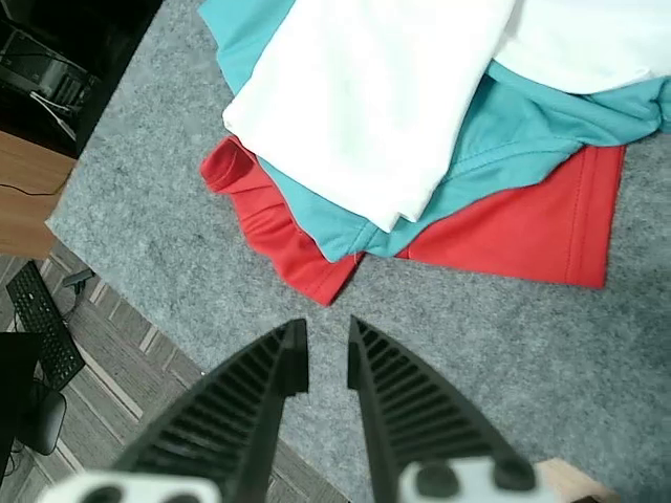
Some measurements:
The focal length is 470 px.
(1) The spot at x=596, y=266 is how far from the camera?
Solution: The distance from the camera to the spot at x=596, y=266 is 0.249 m.
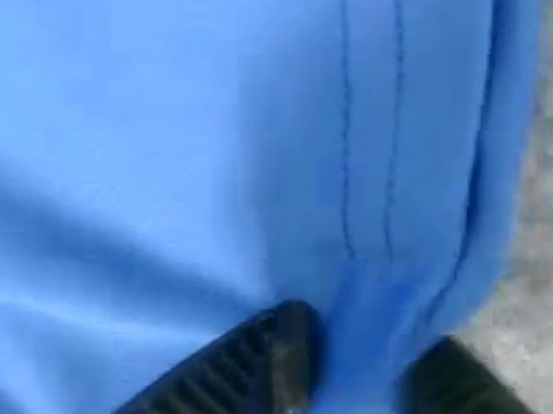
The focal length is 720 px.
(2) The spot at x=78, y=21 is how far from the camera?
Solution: The distance from the camera to the spot at x=78, y=21 is 0.101 m.
